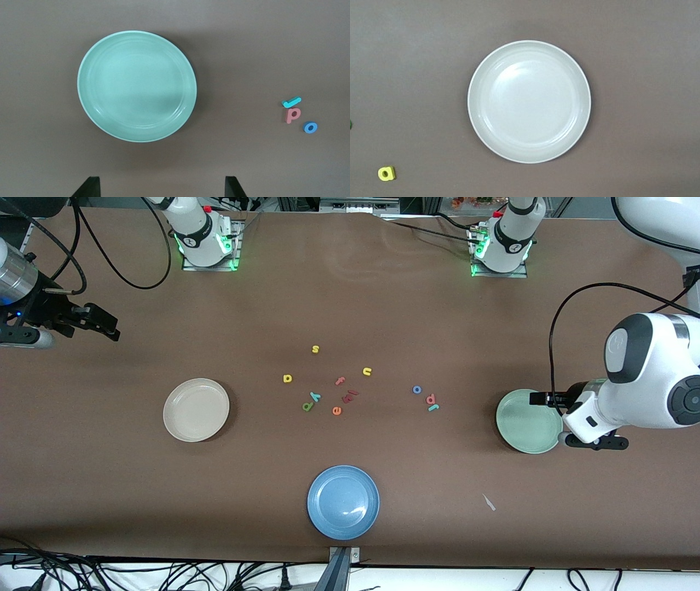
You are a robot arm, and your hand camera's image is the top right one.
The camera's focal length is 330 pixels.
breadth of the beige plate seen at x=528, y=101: 20.2 cm
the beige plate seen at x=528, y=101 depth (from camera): 55.2 cm
